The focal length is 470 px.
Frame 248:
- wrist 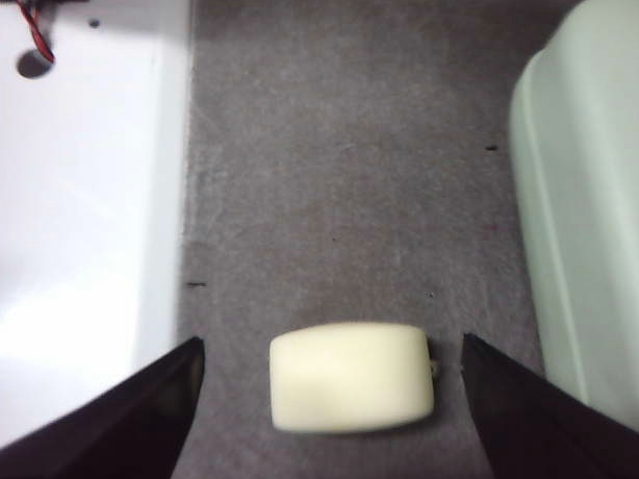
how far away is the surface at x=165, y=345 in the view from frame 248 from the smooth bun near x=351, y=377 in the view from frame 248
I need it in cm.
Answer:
8.9 cm
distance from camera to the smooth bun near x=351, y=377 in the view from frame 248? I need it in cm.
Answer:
Close to 16.2 cm.
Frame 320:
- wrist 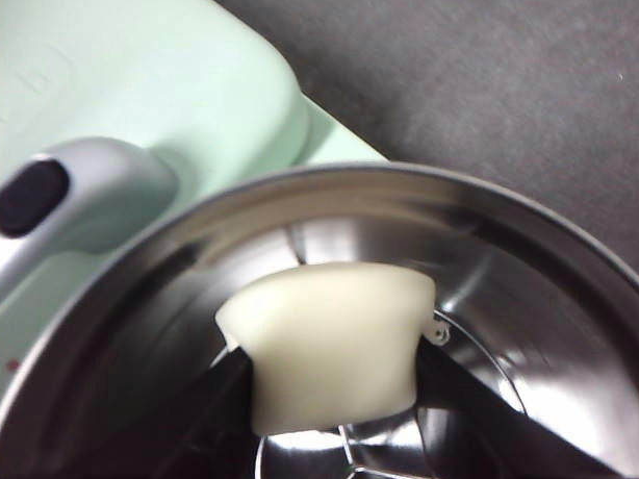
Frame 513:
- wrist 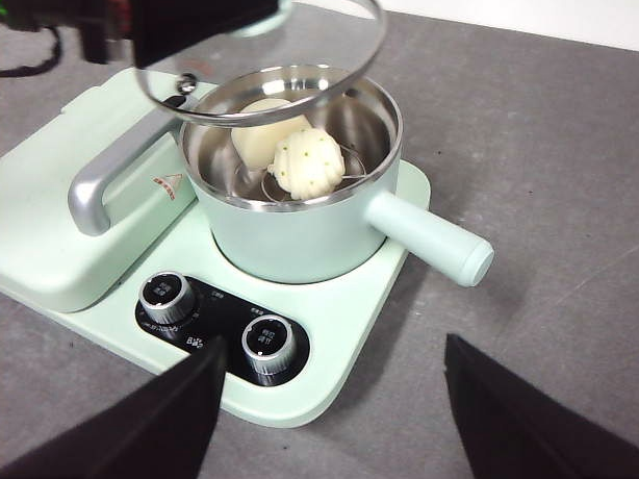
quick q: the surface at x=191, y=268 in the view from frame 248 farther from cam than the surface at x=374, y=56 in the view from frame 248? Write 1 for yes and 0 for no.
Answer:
0
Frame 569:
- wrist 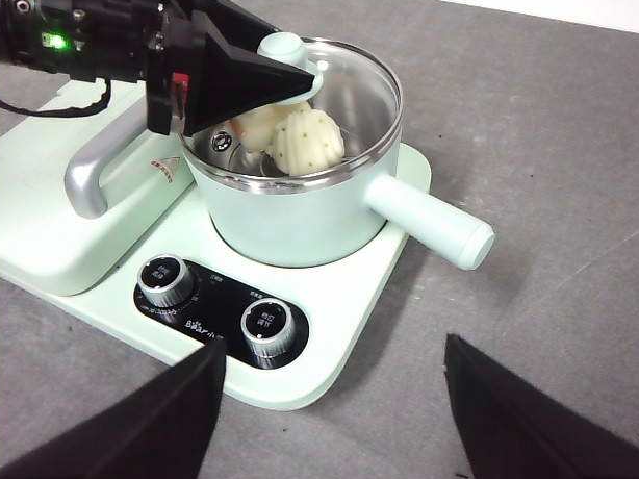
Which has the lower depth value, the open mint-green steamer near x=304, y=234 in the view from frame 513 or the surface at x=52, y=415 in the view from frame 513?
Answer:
Closer: the open mint-green steamer near x=304, y=234 in the view from frame 513
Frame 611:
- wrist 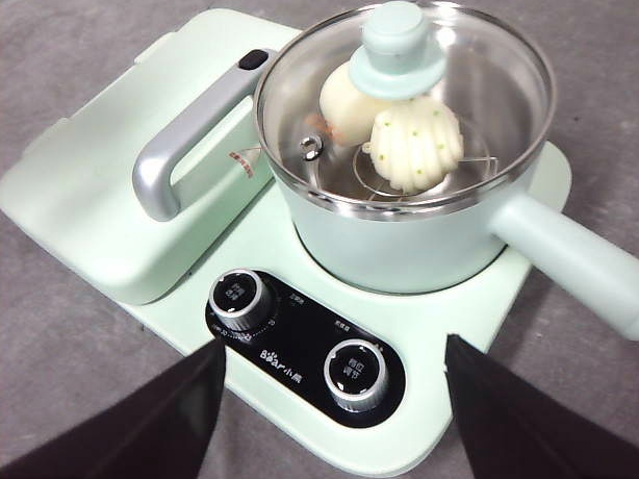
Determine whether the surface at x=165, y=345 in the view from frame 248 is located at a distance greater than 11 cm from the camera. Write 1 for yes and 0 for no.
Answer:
1
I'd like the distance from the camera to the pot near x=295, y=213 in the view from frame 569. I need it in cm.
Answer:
Roughly 30.0 cm.
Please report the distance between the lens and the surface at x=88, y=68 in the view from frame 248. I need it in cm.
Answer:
25.1 cm or so.
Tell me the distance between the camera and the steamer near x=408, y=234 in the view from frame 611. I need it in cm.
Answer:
22.6 cm or so.
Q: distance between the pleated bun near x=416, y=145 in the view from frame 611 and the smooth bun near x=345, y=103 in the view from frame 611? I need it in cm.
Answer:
Looks like 5.8 cm.
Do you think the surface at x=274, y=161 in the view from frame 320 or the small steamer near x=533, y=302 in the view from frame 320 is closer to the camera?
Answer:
I'd say the small steamer near x=533, y=302 in the view from frame 320.
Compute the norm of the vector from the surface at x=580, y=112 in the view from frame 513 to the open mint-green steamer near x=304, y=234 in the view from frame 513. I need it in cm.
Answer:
approx 41.9 cm
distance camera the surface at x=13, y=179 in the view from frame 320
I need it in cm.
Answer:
12.4 cm from the camera.
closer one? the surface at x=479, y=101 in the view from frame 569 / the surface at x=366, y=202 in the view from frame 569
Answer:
Pretty sure it's the surface at x=366, y=202 in the view from frame 569.
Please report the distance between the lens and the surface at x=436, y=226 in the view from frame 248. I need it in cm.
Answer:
Around 21.9 cm.
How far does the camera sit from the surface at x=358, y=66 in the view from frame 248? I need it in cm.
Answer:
Approximately 24.7 cm.
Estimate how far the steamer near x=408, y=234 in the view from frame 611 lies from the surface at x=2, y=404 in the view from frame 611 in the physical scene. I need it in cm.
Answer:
It comes to 32.5 cm.
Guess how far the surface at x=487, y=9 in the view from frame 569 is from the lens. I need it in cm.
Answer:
Around 67.2 cm.
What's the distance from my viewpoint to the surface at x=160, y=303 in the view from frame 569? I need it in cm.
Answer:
Depth: 32.7 cm.
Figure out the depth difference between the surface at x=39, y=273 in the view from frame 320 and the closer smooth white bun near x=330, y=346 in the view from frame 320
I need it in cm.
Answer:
Something like 4.6 cm.
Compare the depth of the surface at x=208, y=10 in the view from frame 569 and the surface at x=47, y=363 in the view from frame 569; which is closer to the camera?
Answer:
Going with the surface at x=208, y=10 in the view from frame 569.
